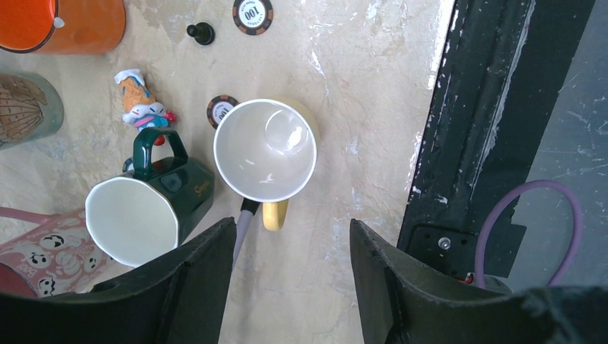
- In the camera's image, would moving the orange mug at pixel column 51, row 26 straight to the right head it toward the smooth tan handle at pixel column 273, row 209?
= yes
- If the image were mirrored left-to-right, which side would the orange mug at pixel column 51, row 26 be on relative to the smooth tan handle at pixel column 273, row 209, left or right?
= right
